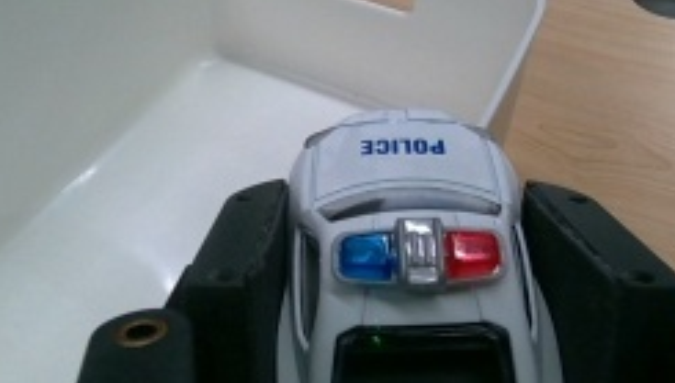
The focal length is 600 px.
line length the surface at <296, 103> to the surface at <15, 298>	6 inches.
depth to the surface at <274, 307>	3 inches.
the surface at <199, 34> vs the surface at <315, 367> nearer	The surface at <315, 367>.
real distance the surface at <315, 367> to the surface at <199, 34>	11 inches.
measured depth of the surface at <290, 84>	13 inches.
more distant of the surface at <15, 298> / the surface at <296, 103>	The surface at <296, 103>.
